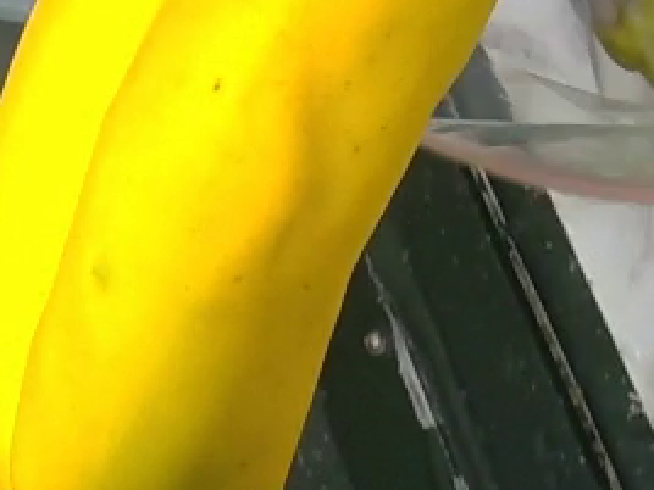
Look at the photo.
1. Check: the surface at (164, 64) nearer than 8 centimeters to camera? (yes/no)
No
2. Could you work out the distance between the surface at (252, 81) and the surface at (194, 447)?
3.9 centimeters
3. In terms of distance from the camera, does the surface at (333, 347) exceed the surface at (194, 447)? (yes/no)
Yes
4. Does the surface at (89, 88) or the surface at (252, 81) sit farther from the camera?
The surface at (89, 88)
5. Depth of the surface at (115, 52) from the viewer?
11.8 centimeters
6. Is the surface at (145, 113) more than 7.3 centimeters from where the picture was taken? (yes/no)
Yes
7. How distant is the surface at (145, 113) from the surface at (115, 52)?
2.1 centimeters
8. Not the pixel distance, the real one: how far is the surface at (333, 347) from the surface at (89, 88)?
37.9 centimeters
